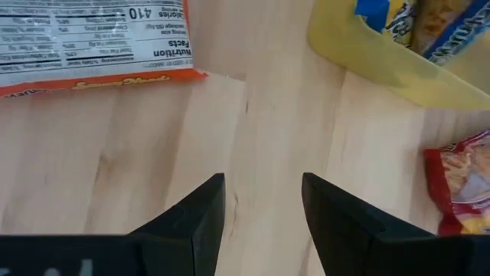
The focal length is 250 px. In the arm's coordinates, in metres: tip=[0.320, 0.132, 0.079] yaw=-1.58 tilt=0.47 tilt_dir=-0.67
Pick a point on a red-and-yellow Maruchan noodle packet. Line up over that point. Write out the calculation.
Red-and-yellow Maruchan noodle packet: pixel (80, 45)
Going straight down, the gripper lands at: (221, 163)
Error right in the picture ~ -0.088 m
Error up in the picture ~ 0.070 m
Picture right, in the arm's axes = (cos(yaw), sin(yaw)) = (cos(-1.58), sin(-1.58)) = (-0.009, -1.000)
Picture up, in the arm's axes = (-sin(yaw), cos(yaw)) = (1.000, -0.009)
Move = error right * picture right + error up * picture up = -0.088 * (-0.009, -1.000) + 0.070 * (1.000, -0.009) = (0.071, 0.087) m
Target = tip + move = (0.320, 0.132) + (0.071, 0.087) = (0.391, 0.219) m
Distance to move = sqrt(0.071**2 + 0.087**2) = 0.112 m
Already lined up (within 0.02 m)? 0.112 >= 0.02, so no
